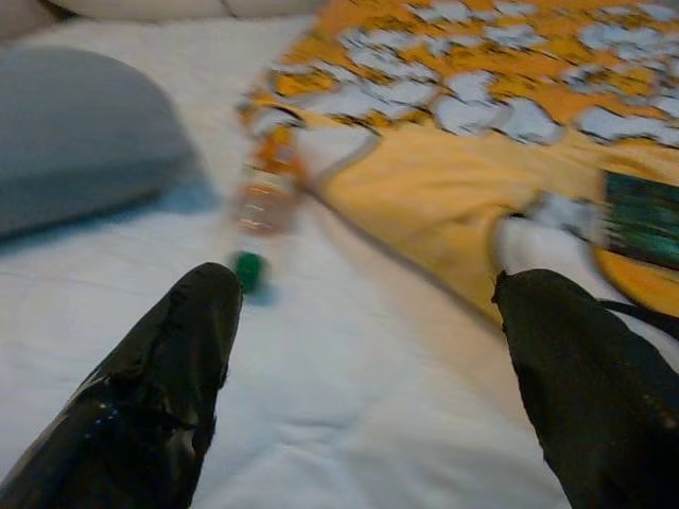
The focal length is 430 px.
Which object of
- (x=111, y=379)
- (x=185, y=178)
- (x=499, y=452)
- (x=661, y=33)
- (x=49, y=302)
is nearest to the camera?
(x=111, y=379)

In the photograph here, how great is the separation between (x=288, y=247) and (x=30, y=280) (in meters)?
0.21

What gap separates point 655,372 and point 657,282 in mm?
225

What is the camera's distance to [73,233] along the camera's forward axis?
0.39 metres

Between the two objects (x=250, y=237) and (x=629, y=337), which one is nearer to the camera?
(x=629, y=337)

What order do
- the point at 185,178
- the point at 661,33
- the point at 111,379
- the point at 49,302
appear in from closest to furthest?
the point at 111,379, the point at 49,302, the point at 185,178, the point at 661,33

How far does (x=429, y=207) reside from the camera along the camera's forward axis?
31.9 cm

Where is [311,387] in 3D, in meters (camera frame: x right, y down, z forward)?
(-0.019, 0.088, 0.286)

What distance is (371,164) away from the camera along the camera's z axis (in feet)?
1.25

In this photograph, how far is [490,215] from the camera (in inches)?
11.29

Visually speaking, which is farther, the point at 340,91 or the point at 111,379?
the point at 340,91

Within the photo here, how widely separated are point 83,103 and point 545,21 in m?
0.93

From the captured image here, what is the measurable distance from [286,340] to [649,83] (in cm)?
67.1

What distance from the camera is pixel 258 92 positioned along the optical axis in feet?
2.06

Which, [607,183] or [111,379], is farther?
[607,183]

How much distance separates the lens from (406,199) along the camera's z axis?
1.095 feet

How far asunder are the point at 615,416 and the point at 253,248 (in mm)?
329

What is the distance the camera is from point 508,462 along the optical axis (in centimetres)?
25.8

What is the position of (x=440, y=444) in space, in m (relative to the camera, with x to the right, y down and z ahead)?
(0.061, 0.116, 0.263)

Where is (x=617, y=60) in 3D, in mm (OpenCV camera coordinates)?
(465, -322, 725)

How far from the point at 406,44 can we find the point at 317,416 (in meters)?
0.76

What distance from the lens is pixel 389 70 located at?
707mm

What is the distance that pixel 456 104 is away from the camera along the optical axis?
58.7 centimetres
